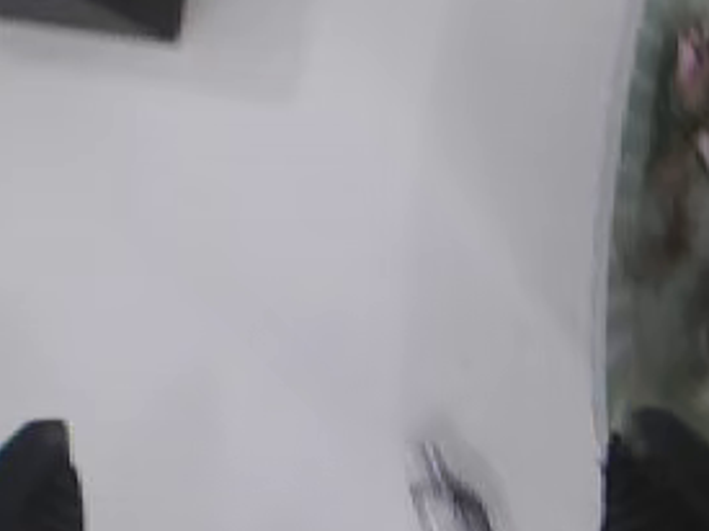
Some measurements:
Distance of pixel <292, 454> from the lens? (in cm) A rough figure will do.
32 cm

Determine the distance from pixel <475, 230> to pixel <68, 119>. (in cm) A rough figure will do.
11 cm

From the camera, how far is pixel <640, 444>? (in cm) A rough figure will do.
11 cm

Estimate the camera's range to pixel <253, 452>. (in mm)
320 mm

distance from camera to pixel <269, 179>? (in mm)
318 mm

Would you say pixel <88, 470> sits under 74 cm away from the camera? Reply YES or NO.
YES

